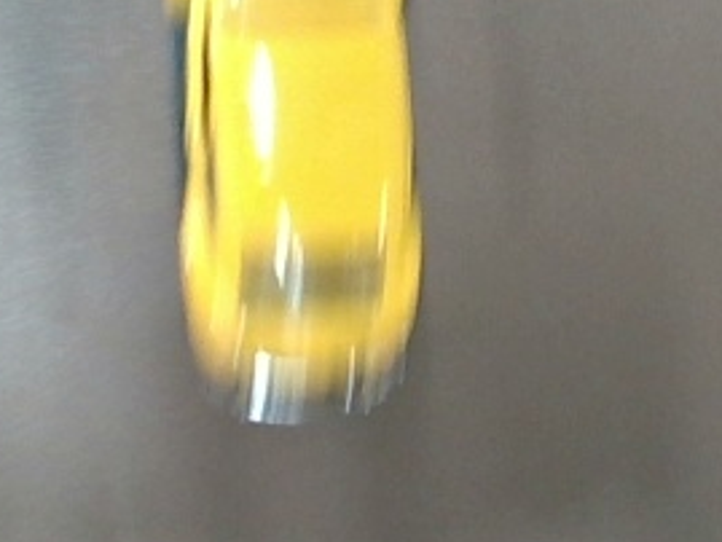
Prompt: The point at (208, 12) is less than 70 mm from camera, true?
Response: no

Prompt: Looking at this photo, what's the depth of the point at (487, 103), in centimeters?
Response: That's 22 cm.

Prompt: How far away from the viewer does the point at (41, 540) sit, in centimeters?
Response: Looks like 21 cm.

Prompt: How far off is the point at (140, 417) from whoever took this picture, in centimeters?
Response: Looks like 21 cm.

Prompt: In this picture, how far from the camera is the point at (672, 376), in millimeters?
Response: I'd estimate 227 mm.

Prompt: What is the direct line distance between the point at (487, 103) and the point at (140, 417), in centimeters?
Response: I get 10 cm.

